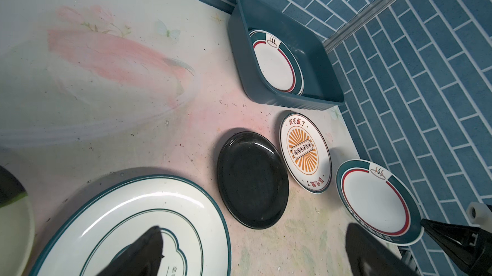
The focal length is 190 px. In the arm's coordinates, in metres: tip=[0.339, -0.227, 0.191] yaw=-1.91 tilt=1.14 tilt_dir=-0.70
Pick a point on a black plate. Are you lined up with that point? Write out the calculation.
Black plate: at (252, 169)
Going straight down, the gripper lands at: (154, 242)
Error right in the picture ≈ 0.130 m
Error up in the picture ≈ 0.102 m
Picture right, in the arm's axes = (cos(yaw), sin(yaw)) = (cos(-1.91), sin(-1.91)) = (-0.333, -0.943)
Picture up, in the arm's axes = (-sin(yaw), cos(yaw)) = (0.943, -0.333)
Move = error right × picture right + error up × picture up = 0.130 × (-0.333, -0.943) + 0.102 × (0.943, -0.333) = (0.053, -0.157) m
Goal = tip + move = (0.339, -0.227) + (0.053, -0.157) = (0.392, -0.384) m
Distance to move = √(0.053² + (-0.157)²) = 0.166 m
Lined up (within 0.02 m)? 0.166 ≥ 0.02, so no
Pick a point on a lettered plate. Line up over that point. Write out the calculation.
Lettered plate: at (164, 201)
Going straight down, the gripper lands at: (154, 242)
Error right in the picture ≈ -0.002 m
Error up in the picture ≈ 0.041 m
Picture right, in the arm's axes = (cos(yaw), sin(yaw)) = (cos(-1.91), sin(-1.91)) = (-0.333, -0.943)
Picture up, in the arm's axes = (-sin(yaw), cos(yaw)) = (0.943, -0.333)
Move = error right × picture right + error up × picture up = -0.002 × (-0.333, -0.943) + 0.041 × (0.943, -0.333) = (0.039, -0.012) m
Goal = tip + move = (0.339, -0.227) + (0.039, -0.012) = (0.378, -0.239) m
Distance to move = √(0.039² + (-0.012)²) = 0.041 m
Already lined up (within 0.02 m)? 0.041 ≥ 0.02, so no
